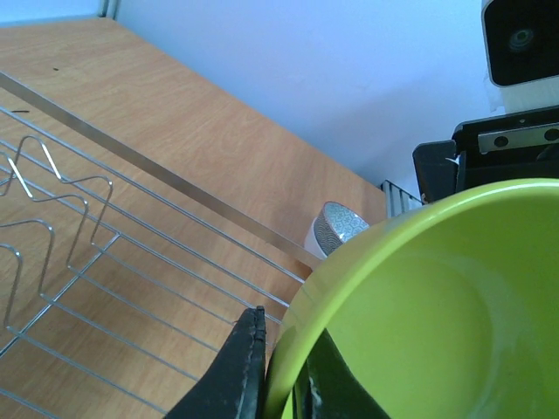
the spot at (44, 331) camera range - 26.2 cm
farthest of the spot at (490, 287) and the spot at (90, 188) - the spot at (90, 188)
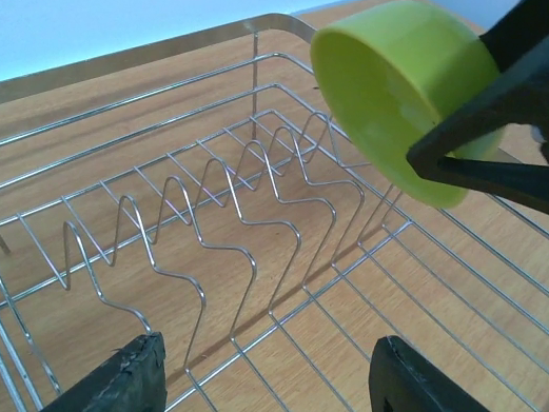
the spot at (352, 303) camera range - 30.6 cm
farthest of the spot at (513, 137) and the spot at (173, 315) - the spot at (513, 137)
